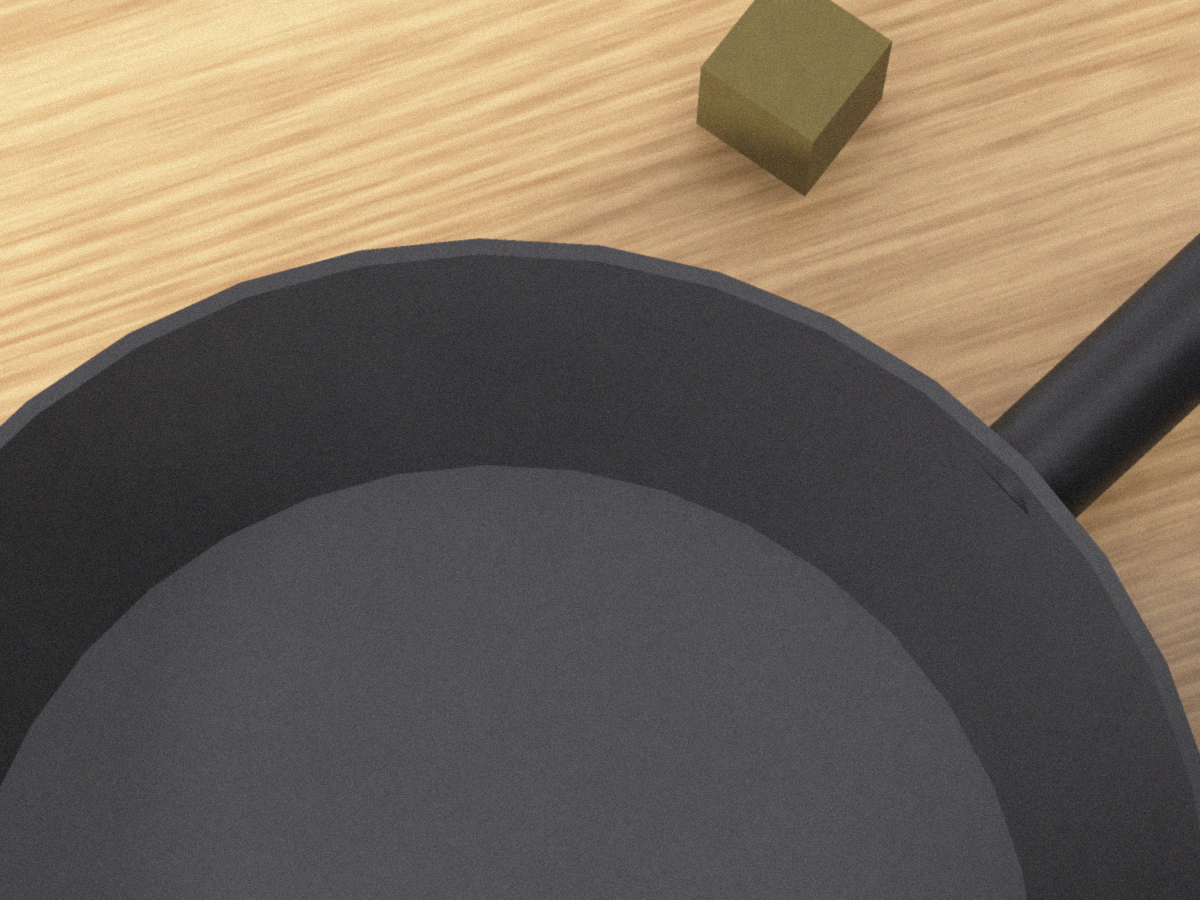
The Euclidean distance from the cube at (x=793, y=86) to point (x=75, y=171) measures 0.134 m.
The camera is separated from the cube at (x=793, y=86) by 0.730 m.
In this image, the depth of point (x=1097, y=864) is roughly 0.686 m.
The segment joining point (x=710, y=490) and point (x=89, y=526) has a length of 0.110 m.
The z-distance from the camera to point (x=1132, y=746) is 0.678 m.
From the lens, point (x=1071, y=828) is about 0.692 m away.
In camera coordinates, point (x=89, y=526) has a depth of 0.703 m.
